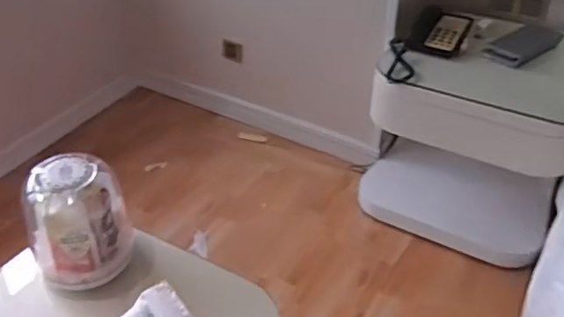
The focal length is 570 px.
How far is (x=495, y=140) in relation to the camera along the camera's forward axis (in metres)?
1.64

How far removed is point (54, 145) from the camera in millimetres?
2229

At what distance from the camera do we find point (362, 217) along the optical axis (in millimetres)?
2011

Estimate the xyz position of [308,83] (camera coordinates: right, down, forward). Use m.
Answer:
(0.098, -0.291, 2.235)

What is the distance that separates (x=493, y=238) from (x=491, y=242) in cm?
1.6

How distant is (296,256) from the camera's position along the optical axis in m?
1.86

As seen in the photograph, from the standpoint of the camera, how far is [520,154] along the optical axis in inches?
64.21

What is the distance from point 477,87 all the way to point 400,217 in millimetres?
524

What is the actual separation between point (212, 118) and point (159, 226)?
629mm

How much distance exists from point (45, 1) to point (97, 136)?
0.57 metres

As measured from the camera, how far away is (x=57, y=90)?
214.5 cm

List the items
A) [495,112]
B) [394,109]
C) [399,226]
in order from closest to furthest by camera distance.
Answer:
1. [495,112]
2. [394,109]
3. [399,226]

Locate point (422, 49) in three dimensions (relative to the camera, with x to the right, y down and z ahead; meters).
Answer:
(0.423, -0.333, 1.788)

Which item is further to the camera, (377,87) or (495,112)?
(377,87)

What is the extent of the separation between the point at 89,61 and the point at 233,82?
0.59m

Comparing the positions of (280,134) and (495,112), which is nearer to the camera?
(495,112)

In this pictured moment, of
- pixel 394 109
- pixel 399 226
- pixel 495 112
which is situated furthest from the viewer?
pixel 399 226

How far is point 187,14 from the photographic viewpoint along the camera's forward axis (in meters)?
2.32

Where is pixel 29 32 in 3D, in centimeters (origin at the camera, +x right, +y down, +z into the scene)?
(-89.2, -44.8, 193.3)

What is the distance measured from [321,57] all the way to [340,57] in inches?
3.03

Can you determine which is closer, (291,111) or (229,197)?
(229,197)

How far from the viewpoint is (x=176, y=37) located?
2.36 meters

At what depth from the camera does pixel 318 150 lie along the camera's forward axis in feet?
7.39
